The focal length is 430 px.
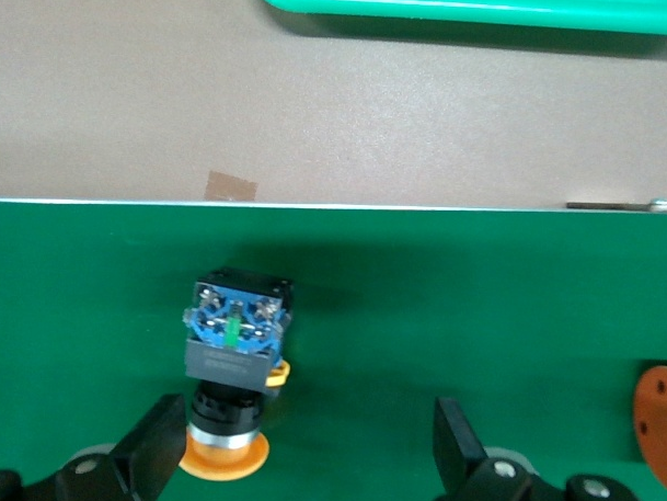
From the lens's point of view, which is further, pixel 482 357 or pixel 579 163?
pixel 579 163

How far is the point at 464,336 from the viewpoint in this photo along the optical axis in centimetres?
17.2

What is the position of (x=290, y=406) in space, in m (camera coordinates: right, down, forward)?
(-0.019, 0.068, 0.183)

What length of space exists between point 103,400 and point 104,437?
0.018m

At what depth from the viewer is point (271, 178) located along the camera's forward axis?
243 millimetres

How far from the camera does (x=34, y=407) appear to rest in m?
0.198

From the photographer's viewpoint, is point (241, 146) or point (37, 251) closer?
point (37, 251)

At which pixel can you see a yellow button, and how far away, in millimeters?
[234,363], 156 millimeters

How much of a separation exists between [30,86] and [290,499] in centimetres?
26.9

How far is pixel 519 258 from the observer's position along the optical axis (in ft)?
0.544

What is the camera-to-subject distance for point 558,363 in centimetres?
17.0

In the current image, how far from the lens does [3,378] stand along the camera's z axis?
0.198 metres

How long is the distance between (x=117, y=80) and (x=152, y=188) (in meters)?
0.064

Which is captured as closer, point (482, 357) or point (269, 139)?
point (482, 357)

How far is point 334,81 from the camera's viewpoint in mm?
232

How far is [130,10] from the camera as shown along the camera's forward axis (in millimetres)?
239

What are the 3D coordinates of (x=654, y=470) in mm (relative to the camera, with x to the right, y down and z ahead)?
(125, 86, 161)

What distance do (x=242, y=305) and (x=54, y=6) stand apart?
0.220 meters
